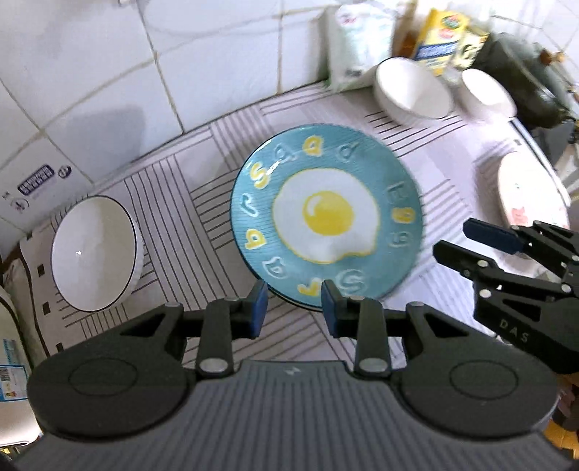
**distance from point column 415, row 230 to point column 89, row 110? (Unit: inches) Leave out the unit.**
14.5

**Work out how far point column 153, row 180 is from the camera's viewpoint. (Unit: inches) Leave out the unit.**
11.9

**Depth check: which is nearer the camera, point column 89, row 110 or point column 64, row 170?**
point column 89, row 110

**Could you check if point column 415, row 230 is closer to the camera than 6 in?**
no

